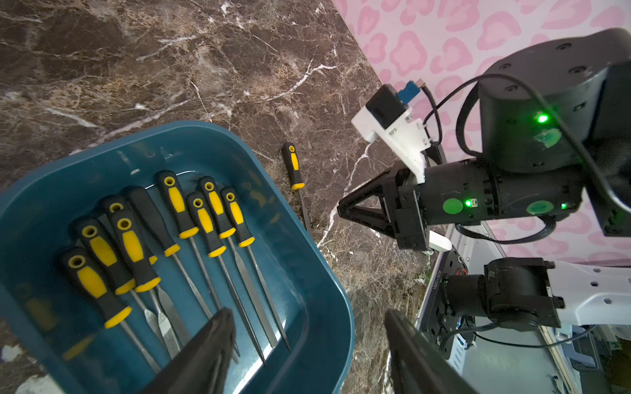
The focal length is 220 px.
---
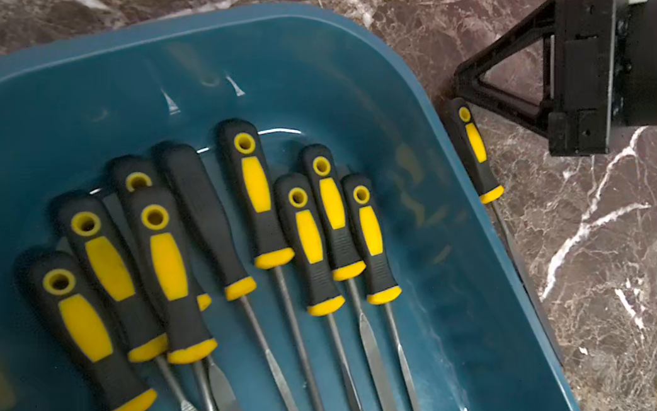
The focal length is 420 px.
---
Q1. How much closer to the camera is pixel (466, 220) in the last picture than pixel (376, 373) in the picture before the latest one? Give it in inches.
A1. 4.4 inches

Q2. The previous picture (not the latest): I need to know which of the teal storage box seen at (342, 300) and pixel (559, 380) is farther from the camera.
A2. pixel (559, 380)

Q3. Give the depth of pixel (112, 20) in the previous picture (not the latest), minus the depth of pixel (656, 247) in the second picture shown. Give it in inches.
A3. -2.8 inches

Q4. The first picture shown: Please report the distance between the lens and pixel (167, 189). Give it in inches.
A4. 7.9 inches

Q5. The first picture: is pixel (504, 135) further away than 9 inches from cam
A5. nope

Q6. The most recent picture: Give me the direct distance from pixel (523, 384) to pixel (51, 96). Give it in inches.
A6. 7.8 inches

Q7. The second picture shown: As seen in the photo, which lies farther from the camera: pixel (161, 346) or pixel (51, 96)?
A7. pixel (161, 346)

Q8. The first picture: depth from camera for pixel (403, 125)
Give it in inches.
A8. 8.4 inches

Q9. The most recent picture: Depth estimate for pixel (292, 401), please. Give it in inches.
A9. 7.3 inches

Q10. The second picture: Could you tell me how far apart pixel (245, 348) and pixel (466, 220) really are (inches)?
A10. 4.3 inches

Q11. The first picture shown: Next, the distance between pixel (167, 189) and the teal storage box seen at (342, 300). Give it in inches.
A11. 7.4 inches

